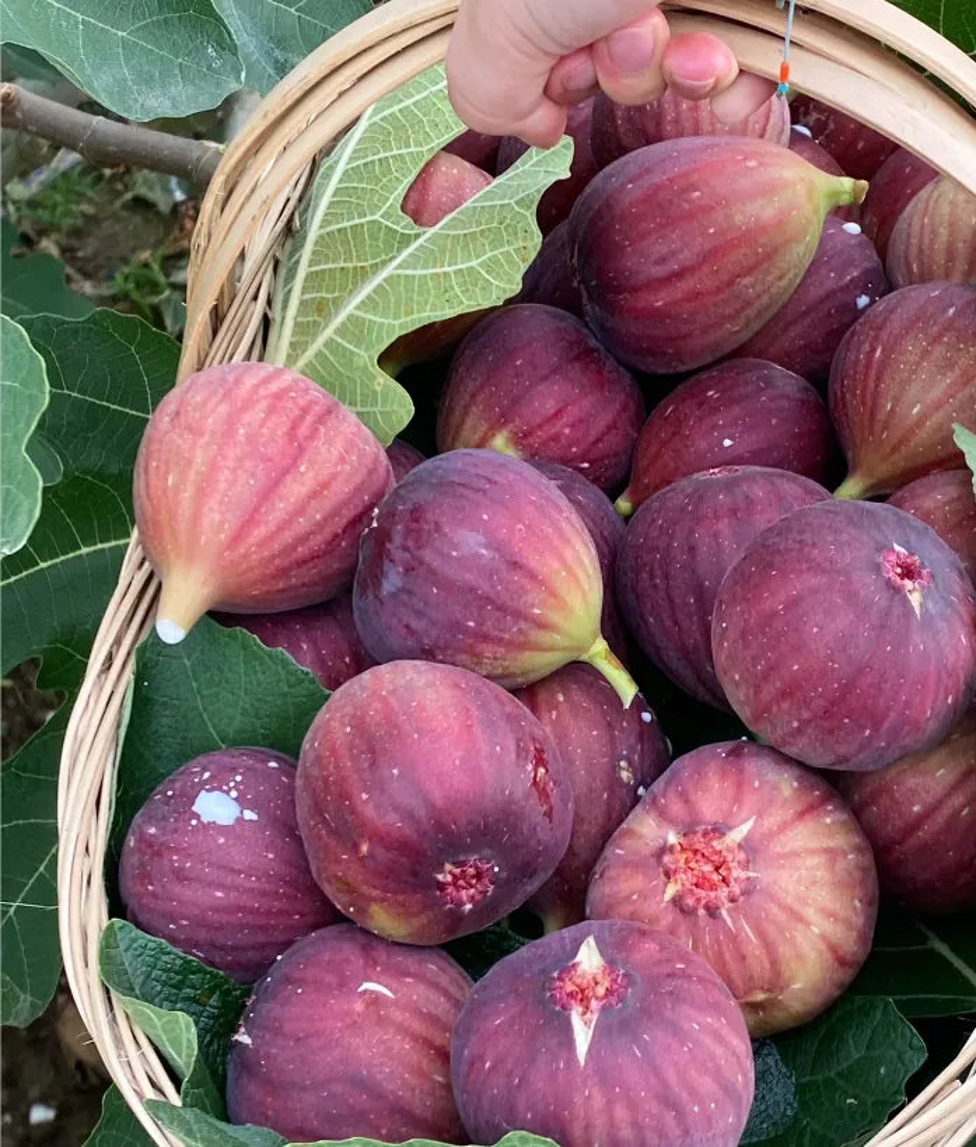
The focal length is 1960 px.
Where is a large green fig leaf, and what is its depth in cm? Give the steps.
Position in the image: (395, 255)
Endpoints: (317, 381), (462, 126)
Size in the image = sqrt((462 - 317)**2 + (381 - 126)**2) = 293 px
Actual size ~ 6.4 cm
Depth = focal length * actual size / size in the image = 1960 * 6.4 / 293 = 42.8 cm
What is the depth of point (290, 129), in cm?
39.8
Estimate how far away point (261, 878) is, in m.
0.352
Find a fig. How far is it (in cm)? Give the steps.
Position in the image: (747, 878)
Endpoints: (651, 789), (853, 976)
Size in the image = sqrt((853 - 651)**2 + (976 - 789)**2) = 275 px
Actual size ~ 4.8 cm
Depth = focal length * actual size / size in the image = 1960 * 4.8 / 275 = 34.2 cm
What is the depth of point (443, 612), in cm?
35.9
